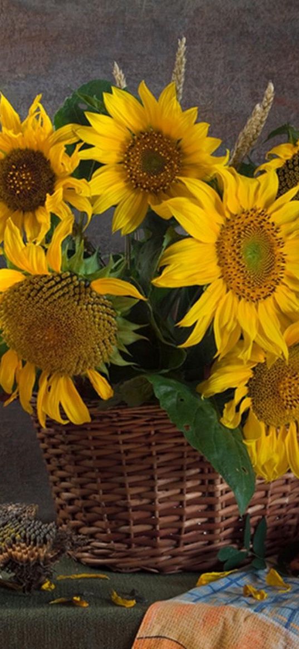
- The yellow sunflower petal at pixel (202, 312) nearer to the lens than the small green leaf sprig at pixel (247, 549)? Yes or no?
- Yes
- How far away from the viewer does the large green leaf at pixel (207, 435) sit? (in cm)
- About 151.2 cm
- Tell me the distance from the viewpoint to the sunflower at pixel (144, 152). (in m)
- About 1.552 m
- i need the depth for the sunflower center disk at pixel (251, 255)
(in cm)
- About 149.5 cm
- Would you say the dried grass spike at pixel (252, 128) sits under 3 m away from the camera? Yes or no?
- Yes
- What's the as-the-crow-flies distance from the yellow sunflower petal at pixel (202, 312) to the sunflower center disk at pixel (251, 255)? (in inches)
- About 3.2 in
